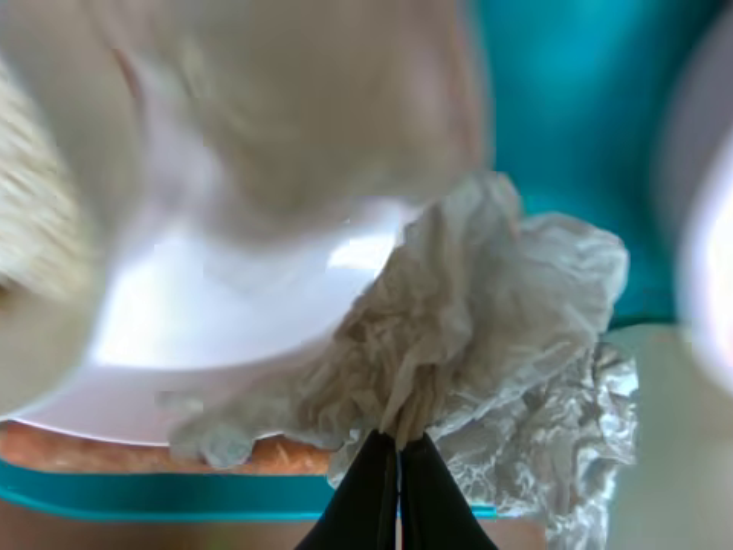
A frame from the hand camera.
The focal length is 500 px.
Find the depth of the spot at pixel (71, 255). -> 123 mm.
Which of the spot at pixel (213, 307) and the spot at pixel (399, 358) is at the front, depth-wise? -> The spot at pixel (399, 358).
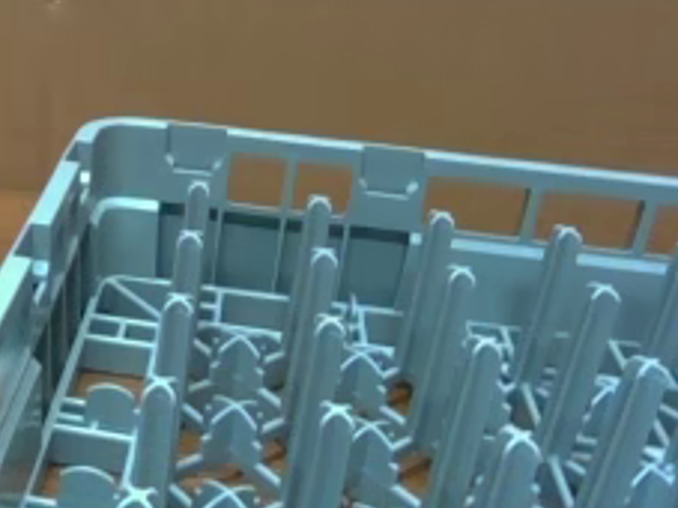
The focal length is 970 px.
Find the depth of the spot at pixel (560, 270). -> 473 mm.
Which of the spot at pixel (643, 100) and the spot at pixel (109, 216) is at the front, depth-wise? -> The spot at pixel (109, 216).
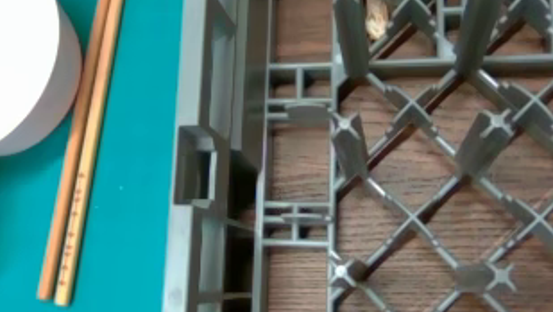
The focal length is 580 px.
Find the depth of the spot at pixel (11, 31). -> 339 mm.
